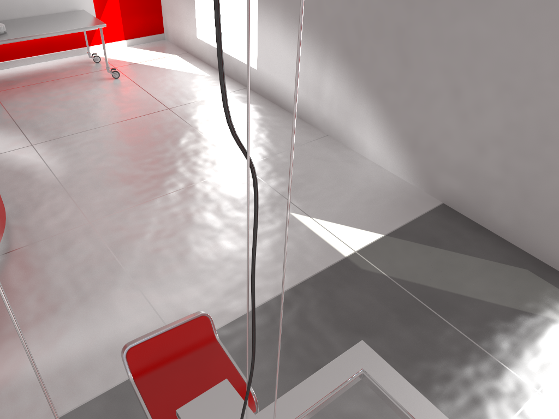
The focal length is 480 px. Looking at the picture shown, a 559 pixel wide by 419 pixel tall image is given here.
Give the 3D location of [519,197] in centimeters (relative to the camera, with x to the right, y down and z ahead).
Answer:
(183, -9, 369)

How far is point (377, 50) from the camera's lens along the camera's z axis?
14.0ft

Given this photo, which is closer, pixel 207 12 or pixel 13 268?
pixel 13 268

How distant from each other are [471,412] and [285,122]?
3.58 meters

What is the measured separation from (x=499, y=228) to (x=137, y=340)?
3097 millimetres

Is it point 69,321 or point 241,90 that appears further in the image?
point 241,90

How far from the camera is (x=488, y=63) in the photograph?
11.5 ft

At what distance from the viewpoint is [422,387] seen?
9.23 feet

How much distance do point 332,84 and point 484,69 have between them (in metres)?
1.67

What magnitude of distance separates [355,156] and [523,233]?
1.73m

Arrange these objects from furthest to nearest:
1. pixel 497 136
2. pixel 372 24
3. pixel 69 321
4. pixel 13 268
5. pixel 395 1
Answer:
pixel 372 24 > pixel 395 1 > pixel 497 136 > pixel 13 268 > pixel 69 321

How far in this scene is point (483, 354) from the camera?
3012 millimetres

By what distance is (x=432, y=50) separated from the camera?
385cm

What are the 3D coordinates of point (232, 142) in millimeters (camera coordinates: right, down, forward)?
(-489, -698, 5010)

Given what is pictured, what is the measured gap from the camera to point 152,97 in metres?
5.79

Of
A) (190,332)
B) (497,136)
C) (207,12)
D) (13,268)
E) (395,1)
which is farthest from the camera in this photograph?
(207,12)

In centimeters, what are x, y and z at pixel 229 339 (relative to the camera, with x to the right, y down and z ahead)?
(-31, 81, 303)

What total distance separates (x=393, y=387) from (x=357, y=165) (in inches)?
129

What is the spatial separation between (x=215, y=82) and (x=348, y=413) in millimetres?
5288

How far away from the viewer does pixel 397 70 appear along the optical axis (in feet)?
13.7

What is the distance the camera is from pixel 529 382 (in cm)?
287

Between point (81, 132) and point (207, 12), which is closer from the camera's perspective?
point (81, 132)

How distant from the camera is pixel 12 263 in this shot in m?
3.47
